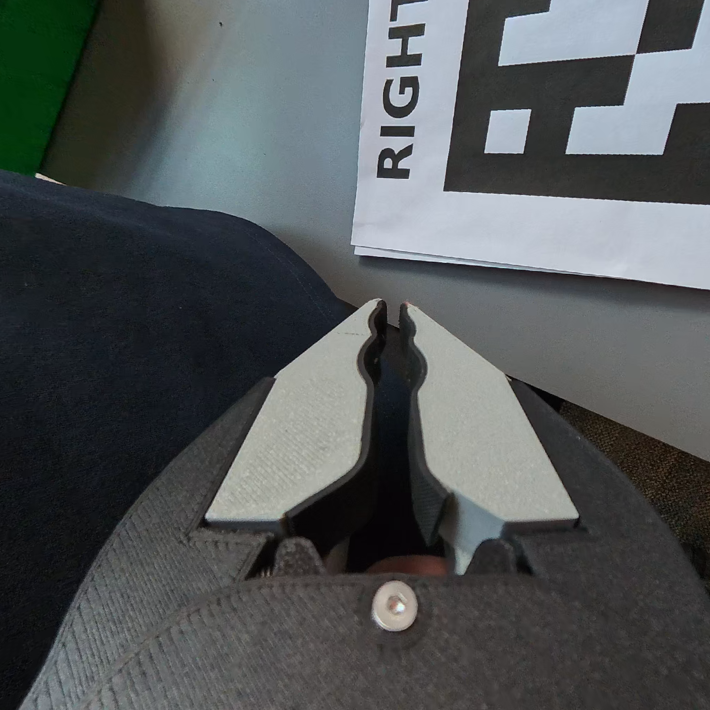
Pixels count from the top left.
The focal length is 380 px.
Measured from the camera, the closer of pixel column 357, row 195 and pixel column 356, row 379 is pixel column 356, row 379.
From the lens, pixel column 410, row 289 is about 21.8 cm away.
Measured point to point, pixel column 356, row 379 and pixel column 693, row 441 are 16.8 cm apart.
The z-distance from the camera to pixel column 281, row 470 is 7.5 cm.
